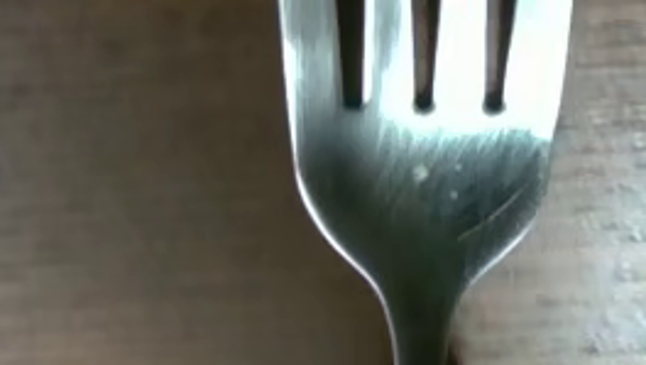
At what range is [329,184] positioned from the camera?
0.264ft

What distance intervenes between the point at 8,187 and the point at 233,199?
0.023 meters

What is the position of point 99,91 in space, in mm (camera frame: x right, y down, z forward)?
(-21, -9, 77)

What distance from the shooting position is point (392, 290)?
8.7 cm

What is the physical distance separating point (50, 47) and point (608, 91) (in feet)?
0.170

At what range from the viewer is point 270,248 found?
3.38 inches

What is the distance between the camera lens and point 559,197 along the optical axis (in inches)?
3.11

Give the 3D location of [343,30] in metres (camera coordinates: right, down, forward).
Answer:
(0.002, -0.014, 0.071)

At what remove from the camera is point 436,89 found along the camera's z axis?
7.4 cm

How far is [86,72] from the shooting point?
7.6cm

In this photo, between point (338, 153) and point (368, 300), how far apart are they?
1.9 cm

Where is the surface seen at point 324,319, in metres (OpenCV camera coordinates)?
(0.000, 0.015, 0.091)

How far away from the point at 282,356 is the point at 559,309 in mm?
32

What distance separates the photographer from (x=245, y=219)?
84 millimetres

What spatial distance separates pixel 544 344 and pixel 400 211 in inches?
1.00

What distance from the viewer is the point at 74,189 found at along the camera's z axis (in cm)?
8.4

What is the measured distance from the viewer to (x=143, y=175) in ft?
0.269

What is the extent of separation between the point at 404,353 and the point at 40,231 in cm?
4.2
